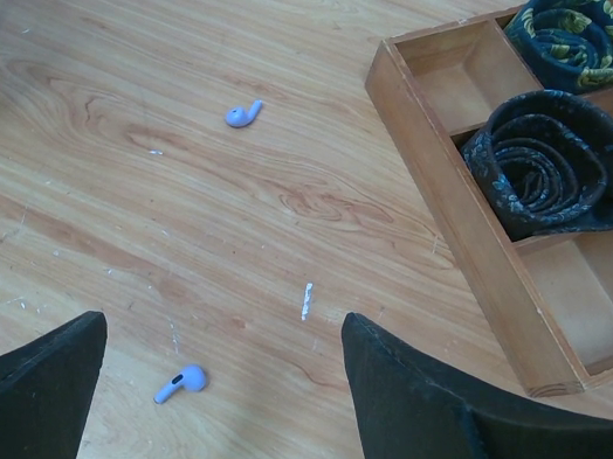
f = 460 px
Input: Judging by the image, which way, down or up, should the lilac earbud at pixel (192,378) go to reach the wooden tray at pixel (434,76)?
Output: up
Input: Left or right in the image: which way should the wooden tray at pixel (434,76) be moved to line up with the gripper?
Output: left
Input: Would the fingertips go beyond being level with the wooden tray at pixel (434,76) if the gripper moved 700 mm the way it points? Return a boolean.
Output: True
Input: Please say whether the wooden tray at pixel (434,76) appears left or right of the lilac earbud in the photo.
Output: right
